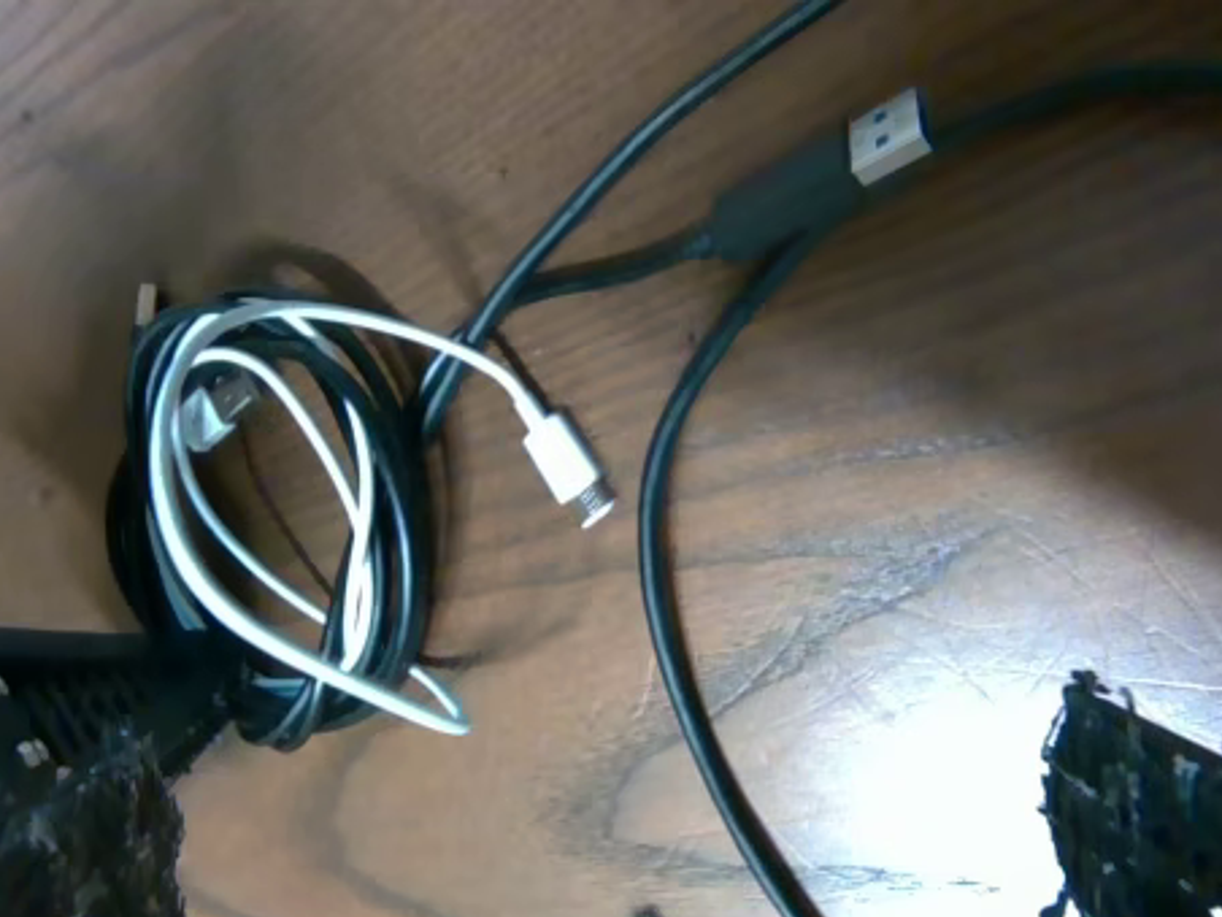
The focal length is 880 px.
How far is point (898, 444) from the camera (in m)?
0.153
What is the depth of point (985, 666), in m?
0.149
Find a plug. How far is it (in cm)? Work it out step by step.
Pixel: (566, 461)
Endpoints: (540, 420), (600, 517)
Apparent size = sqrt((600 - 540)^2 + (517 - 420)^2) = 114 px
Physical size ≈ 2.4 cm
Distance = focal length * physical size / apparent size = 880 * 2.4 / 114 = 18.5 cm
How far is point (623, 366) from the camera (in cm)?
18.1
